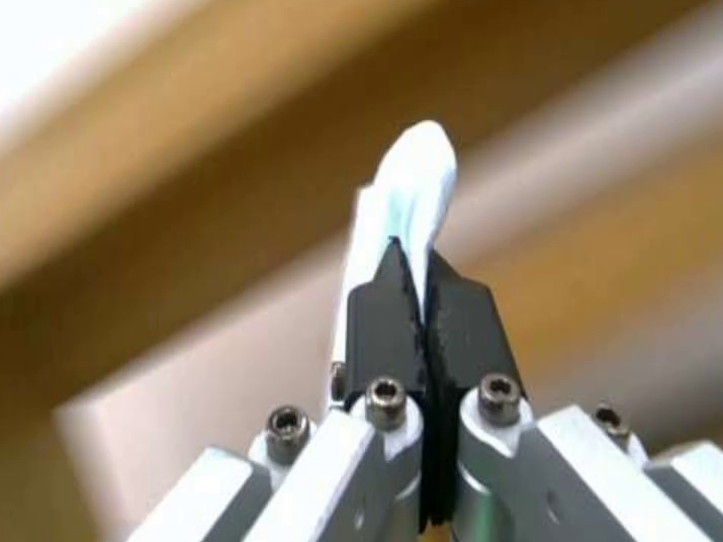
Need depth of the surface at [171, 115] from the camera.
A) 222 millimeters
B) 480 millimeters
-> B) 480 millimeters
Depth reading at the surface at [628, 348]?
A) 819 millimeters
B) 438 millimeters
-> B) 438 millimeters
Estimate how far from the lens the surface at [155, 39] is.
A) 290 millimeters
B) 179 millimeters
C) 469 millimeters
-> C) 469 millimeters
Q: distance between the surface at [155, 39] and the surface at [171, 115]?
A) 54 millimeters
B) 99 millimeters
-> A) 54 millimeters
